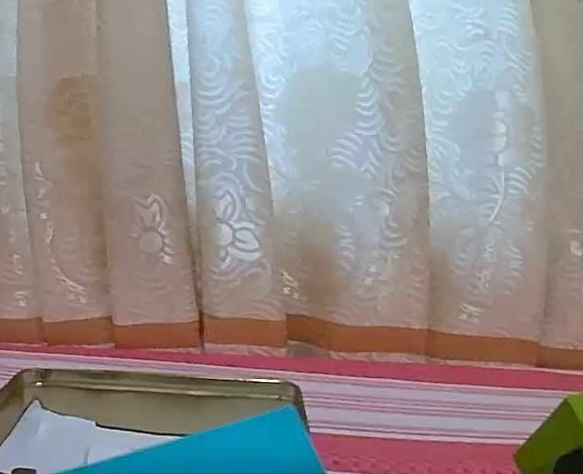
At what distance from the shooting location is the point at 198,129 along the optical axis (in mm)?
459

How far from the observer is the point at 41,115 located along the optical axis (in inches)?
17.74

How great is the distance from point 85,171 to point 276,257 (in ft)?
0.702

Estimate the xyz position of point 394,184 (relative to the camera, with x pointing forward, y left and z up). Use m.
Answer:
(0.485, -0.102, 0.054)

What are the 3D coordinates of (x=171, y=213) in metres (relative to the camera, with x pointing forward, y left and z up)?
(0.482, 0.117, 0.025)

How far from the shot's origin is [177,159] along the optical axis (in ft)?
1.555

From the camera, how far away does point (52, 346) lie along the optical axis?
492 millimetres

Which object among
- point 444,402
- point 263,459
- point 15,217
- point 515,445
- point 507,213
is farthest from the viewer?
point 507,213

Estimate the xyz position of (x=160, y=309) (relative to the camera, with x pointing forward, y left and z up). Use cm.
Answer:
(49.7, 13.5, -7.4)

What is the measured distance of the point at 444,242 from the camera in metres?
0.521

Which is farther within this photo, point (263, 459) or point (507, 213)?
point (507, 213)

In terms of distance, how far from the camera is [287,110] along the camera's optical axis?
509mm

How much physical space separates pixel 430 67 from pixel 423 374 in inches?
12.51

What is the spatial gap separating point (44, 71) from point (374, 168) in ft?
1.115

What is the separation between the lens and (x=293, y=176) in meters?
0.512

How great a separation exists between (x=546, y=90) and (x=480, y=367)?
0.324 metres

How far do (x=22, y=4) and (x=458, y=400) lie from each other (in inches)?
22.74

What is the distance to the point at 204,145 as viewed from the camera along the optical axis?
0.461 m

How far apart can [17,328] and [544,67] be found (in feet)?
2.216

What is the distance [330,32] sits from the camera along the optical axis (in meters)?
0.479

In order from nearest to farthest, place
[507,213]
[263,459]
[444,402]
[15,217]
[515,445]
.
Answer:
[263,459] → [515,445] → [444,402] → [15,217] → [507,213]

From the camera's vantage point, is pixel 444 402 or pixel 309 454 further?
pixel 444 402
